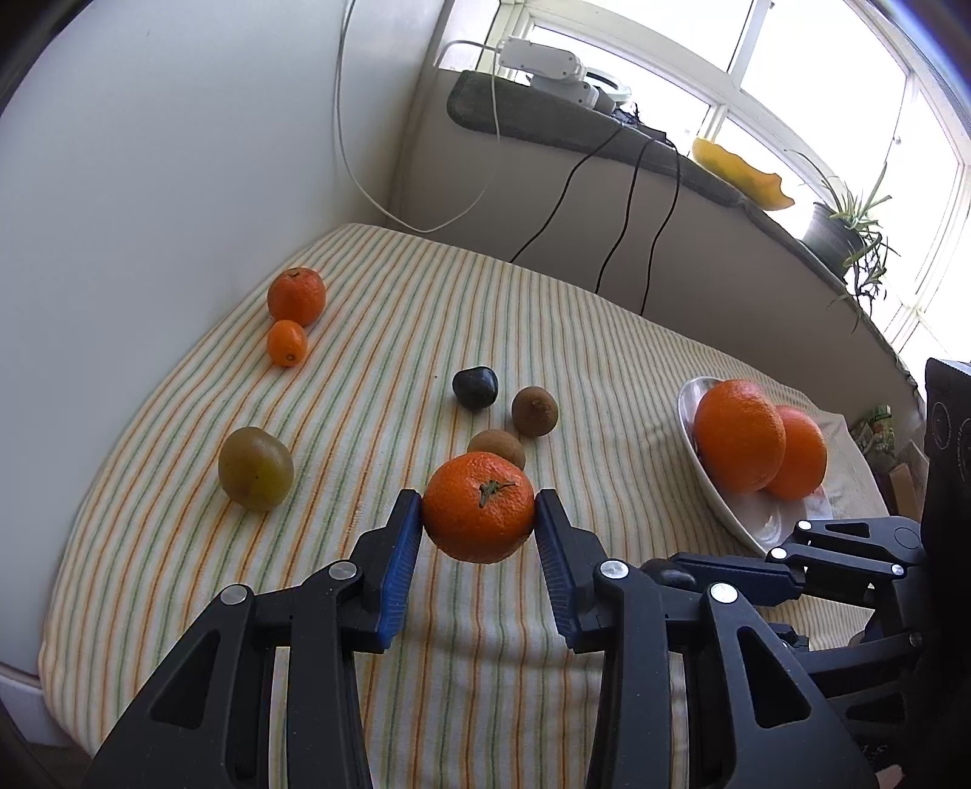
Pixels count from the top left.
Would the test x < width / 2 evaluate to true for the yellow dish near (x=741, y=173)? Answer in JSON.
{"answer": "no"}
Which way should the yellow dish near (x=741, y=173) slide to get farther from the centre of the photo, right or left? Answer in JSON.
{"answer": "right"}
